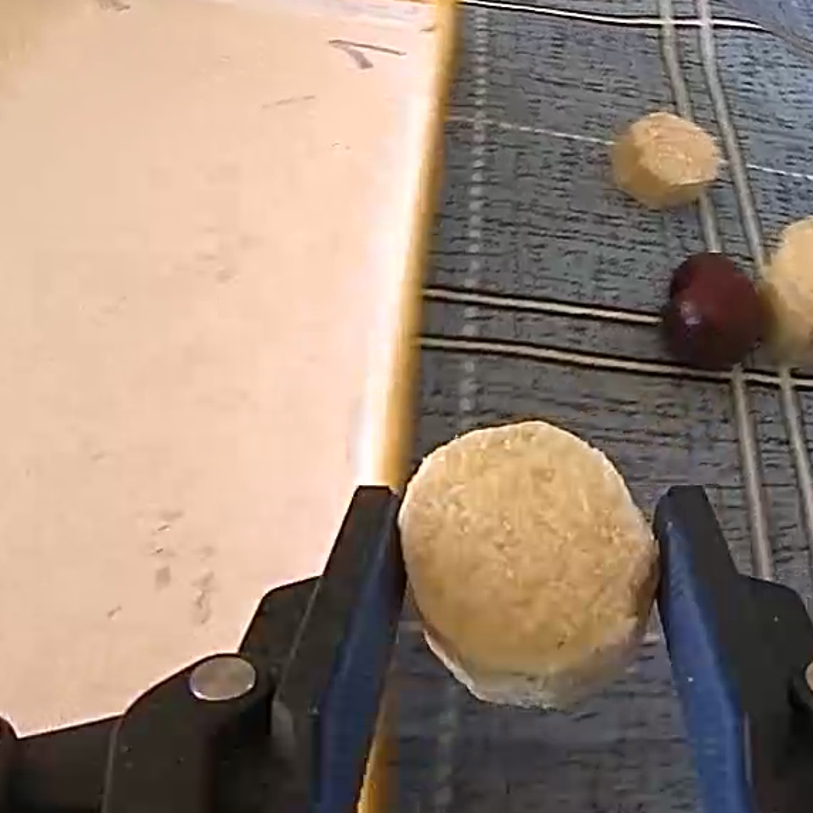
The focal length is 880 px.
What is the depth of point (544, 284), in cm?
23.5
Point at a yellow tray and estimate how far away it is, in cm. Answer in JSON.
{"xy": [415, 233], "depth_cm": 19.0}
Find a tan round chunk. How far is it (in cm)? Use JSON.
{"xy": [529, 585], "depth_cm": 10.7}
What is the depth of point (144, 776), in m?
0.062
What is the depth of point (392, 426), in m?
0.161
